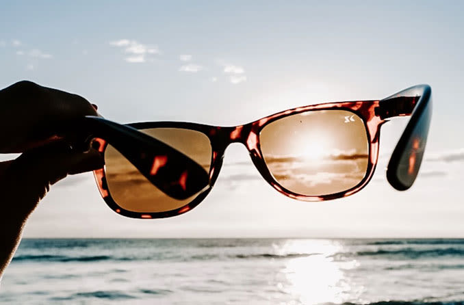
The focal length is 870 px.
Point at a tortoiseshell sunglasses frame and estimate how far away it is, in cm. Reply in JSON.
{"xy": [252, 131], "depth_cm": 43.4}
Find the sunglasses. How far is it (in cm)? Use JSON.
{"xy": [271, 145], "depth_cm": 44.5}
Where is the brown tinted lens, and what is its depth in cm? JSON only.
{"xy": [317, 151], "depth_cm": 46.5}
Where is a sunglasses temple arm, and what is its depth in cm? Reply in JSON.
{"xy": [150, 157], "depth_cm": 28.1}
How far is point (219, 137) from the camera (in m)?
0.43
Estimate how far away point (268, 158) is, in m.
0.46
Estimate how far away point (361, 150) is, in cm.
43.4
